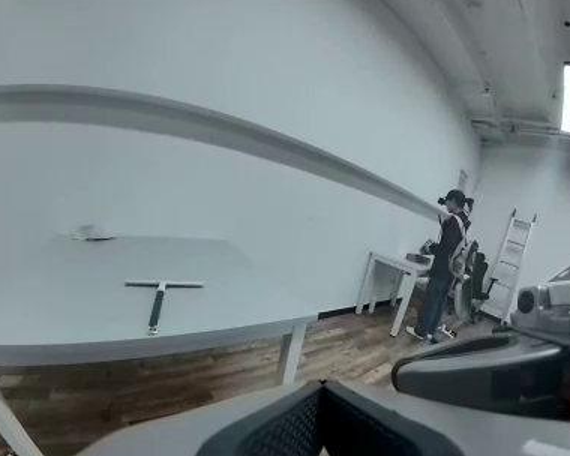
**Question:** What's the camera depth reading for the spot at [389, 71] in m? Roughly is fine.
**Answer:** 1.8

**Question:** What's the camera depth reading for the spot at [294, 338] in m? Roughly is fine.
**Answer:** 0.7

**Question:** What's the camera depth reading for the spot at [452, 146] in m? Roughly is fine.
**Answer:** 2.6

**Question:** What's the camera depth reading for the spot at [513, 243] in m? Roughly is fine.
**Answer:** 2.6

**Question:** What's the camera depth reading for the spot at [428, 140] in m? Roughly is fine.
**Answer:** 2.3

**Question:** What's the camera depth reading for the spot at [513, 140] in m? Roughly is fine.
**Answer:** 2.7

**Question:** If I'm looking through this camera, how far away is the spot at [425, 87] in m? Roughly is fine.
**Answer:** 2.1

